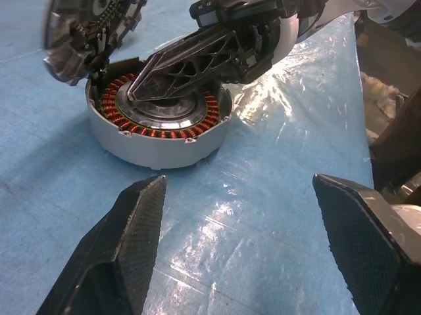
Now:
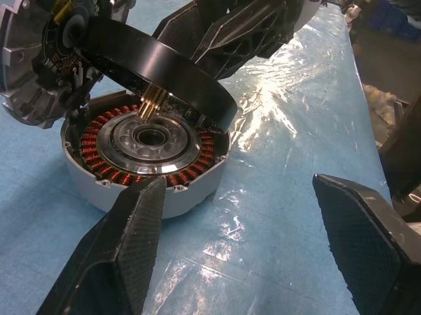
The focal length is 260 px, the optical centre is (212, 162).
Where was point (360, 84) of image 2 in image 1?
[359, 71]
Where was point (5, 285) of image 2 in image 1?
[30, 214]
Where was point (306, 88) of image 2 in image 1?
[305, 70]
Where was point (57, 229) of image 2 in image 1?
[72, 174]
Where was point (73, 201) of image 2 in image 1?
[85, 152]
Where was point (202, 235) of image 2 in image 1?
[198, 188]
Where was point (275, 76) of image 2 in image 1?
hidden
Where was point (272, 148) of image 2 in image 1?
[267, 122]
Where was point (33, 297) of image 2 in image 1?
[54, 225]
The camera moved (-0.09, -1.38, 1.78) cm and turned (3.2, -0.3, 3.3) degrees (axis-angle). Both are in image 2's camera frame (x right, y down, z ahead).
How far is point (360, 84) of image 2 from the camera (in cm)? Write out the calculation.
Same point in image 1: (359, 71)
Lens distortion: small
Without the rotation = (359, 71) rotated by (-3.2, 0.3, -3.3) degrees = (353, 79)
Shift in x = 353 - 360 = -7 px, too small to triangulate
Depth ≈ 31.9 cm
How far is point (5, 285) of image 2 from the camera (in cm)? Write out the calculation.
Same point in image 1: (30, 214)
Lens distortion: small
Without the rotation = (30, 214) rotated by (-3.2, 0.3, -3.3) degrees = (33, 240)
Shift in y = 240 - 285 = -45 px
Pixels from centre = 240 - 162 = 78 px
Depth = (focal length * move down - pixels from centre * move ahead) / shift = (260 * (-1.38) - 78 * 1.78) / (-45) = (-358.8 - 138.84) / (-45) = -497.64 / (-45) = 11.1 cm
